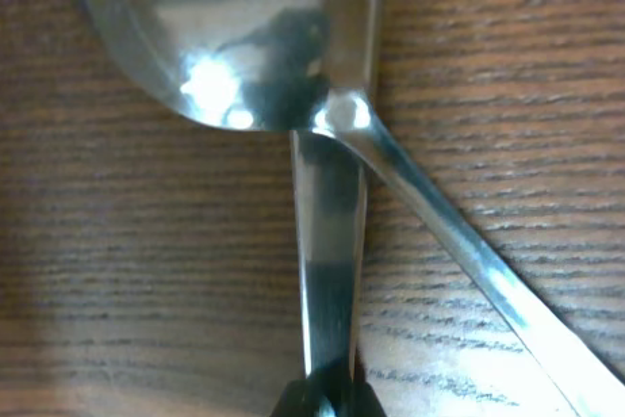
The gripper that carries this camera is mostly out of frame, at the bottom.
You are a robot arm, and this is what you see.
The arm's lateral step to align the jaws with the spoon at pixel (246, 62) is 13 mm to the left.
